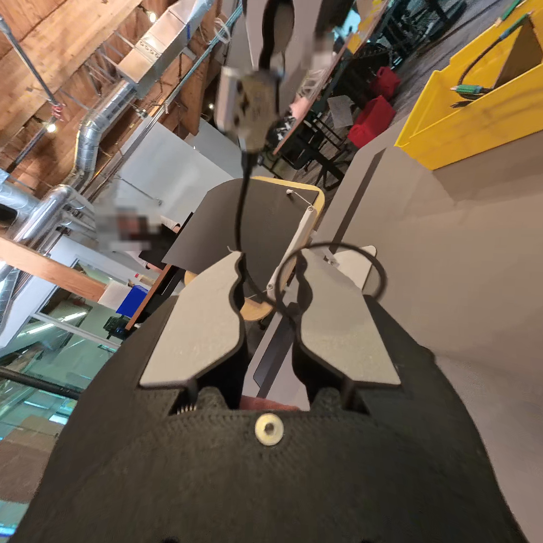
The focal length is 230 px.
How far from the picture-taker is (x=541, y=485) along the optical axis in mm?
188

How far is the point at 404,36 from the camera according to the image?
310.8 centimetres

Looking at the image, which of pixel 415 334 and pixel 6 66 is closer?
pixel 415 334

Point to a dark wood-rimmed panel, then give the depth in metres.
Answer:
(264, 223), 0.520 metres

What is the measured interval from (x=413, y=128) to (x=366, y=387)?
60.6cm

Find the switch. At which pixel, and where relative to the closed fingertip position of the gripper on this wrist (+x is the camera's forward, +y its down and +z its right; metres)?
(249, 105), offset (0.050, -0.130, -0.019)

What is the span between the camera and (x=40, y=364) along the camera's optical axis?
430.1 cm

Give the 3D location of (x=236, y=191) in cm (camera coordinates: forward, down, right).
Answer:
(59.8, -21.1, -9.2)

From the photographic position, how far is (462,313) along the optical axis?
303 millimetres

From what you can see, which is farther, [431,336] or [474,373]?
[431,336]

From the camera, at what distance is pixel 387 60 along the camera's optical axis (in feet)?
10.158

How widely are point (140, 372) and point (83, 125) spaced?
149.42 inches

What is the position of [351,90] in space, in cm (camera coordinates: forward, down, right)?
(279.0, -222.2, 97.8)

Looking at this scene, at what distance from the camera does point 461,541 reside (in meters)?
0.036

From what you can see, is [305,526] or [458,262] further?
[458,262]

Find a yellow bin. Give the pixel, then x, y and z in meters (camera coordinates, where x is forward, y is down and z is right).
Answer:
(458, 117), at (0.369, -0.249, 0.303)

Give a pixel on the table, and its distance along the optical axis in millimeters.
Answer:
[455,308], 314 millimeters

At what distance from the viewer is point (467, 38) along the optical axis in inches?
82.81

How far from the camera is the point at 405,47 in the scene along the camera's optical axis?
3.193 m

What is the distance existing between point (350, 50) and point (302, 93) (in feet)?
2.572

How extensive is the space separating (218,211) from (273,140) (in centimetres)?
267.7
